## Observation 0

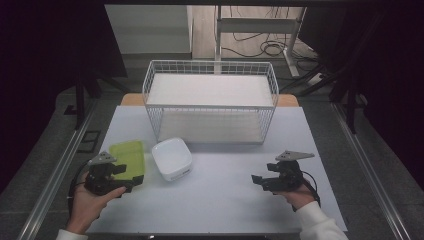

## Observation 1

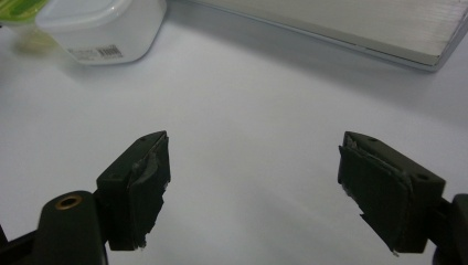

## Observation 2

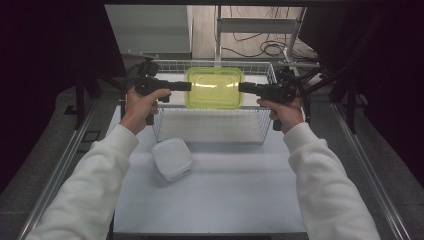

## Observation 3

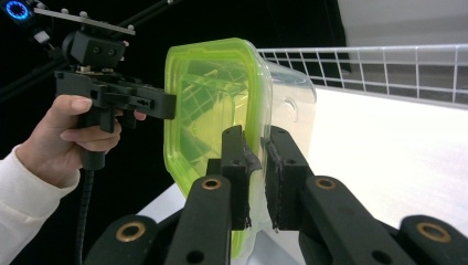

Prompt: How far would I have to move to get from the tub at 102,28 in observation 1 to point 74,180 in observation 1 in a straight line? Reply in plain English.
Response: I get 14.8 cm.

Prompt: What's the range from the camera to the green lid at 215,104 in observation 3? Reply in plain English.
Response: Estimated at 18.8 cm.

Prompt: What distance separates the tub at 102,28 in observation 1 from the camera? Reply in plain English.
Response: Depth: 23.4 cm.

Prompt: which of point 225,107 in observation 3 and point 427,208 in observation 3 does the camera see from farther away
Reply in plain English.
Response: Point 427,208 in observation 3 is farther.

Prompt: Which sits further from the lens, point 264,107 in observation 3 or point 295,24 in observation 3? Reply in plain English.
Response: I'd go with point 295,24 in observation 3.

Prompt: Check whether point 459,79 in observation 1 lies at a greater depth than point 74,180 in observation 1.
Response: no

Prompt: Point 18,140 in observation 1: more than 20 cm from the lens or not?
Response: yes

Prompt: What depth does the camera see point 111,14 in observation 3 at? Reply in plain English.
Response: 98.5 cm, roughly.

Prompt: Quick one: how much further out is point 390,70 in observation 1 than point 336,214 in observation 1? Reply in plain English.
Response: Looks like 4.4 cm.

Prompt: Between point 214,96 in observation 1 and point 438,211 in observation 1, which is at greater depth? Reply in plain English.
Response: It's point 214,96 in observation 1.

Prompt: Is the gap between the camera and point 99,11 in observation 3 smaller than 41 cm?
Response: no

